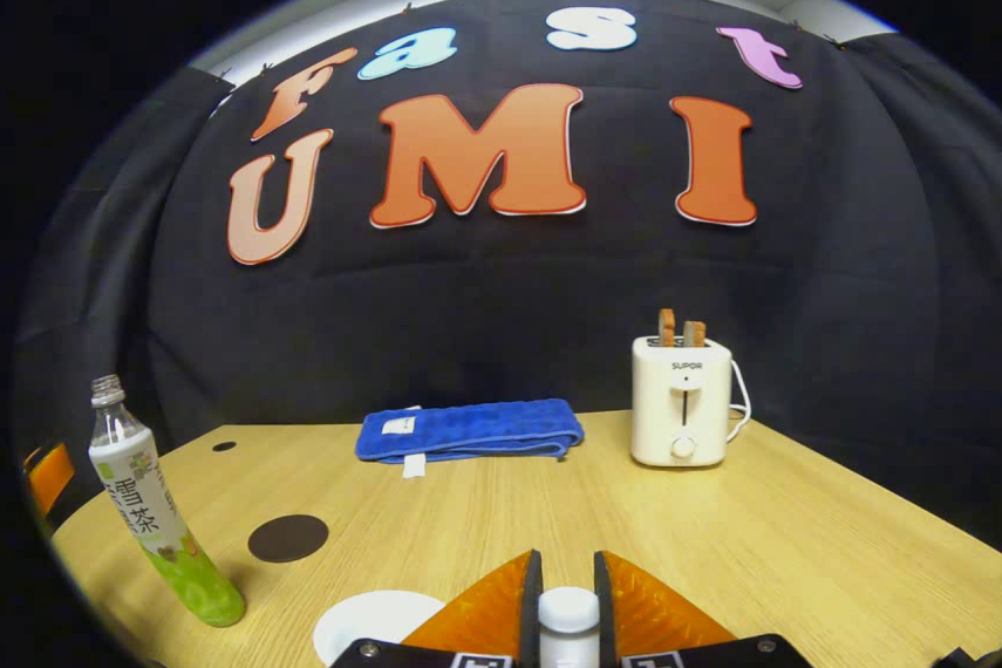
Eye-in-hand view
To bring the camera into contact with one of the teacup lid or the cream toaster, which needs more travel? the cream toaster
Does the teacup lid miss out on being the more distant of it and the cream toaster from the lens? yes
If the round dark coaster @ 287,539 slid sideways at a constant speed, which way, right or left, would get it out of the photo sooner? left
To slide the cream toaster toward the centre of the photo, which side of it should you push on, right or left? right
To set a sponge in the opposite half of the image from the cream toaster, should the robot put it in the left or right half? left
